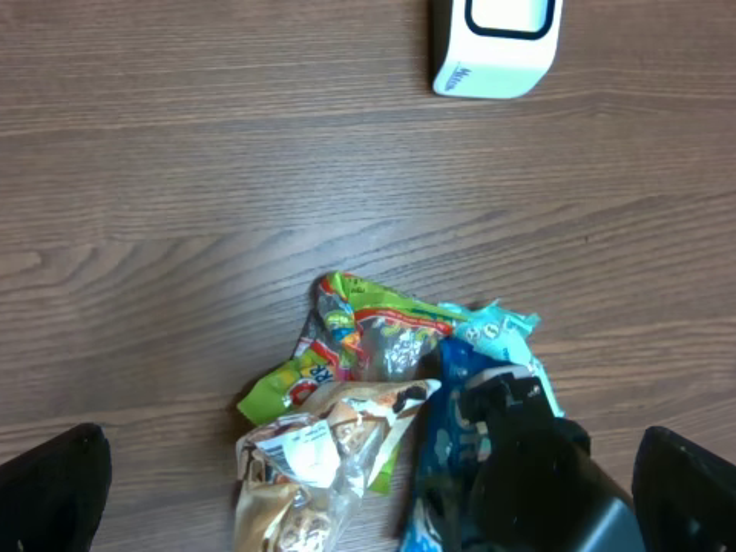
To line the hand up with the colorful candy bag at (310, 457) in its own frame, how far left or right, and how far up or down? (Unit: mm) Move 34 millimetres to the left and 167 millimetres down.
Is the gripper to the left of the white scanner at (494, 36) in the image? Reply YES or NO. YES
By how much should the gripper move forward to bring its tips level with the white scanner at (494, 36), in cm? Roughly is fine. Around 35 centimetres forward.
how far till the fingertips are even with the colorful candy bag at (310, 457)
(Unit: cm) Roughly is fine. Approximately 16 centimetres.
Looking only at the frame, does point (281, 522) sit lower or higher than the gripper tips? In the frame, point (281, 522) appears lower than the gripper tips.
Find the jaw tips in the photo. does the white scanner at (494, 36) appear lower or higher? In the photo, the white scanner at (494, 36) appears higher than the jaw tips.
